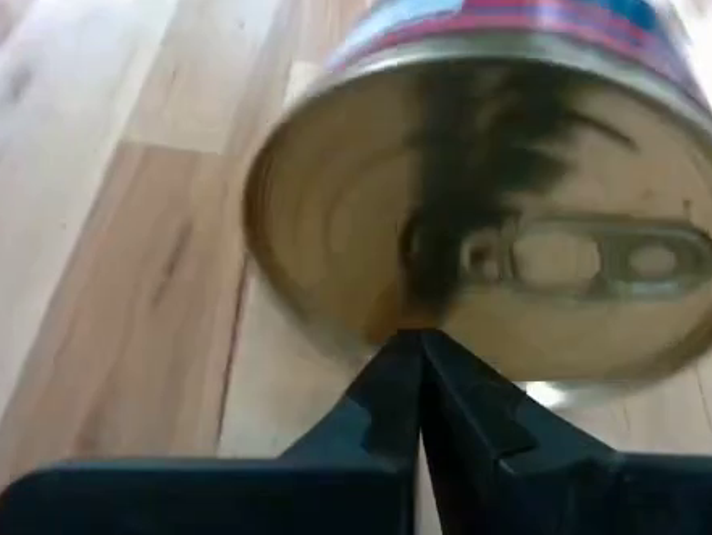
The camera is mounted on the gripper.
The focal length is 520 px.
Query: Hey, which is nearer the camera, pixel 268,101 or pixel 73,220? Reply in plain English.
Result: Pixel 73,220 is in front.
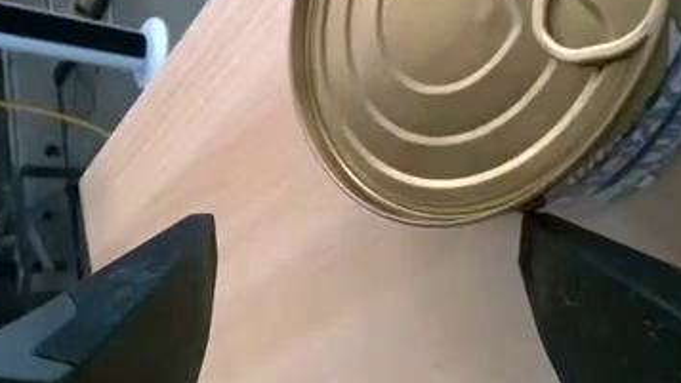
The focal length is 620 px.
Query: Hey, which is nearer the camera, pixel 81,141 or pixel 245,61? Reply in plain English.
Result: Pixel 245,61 is in front.
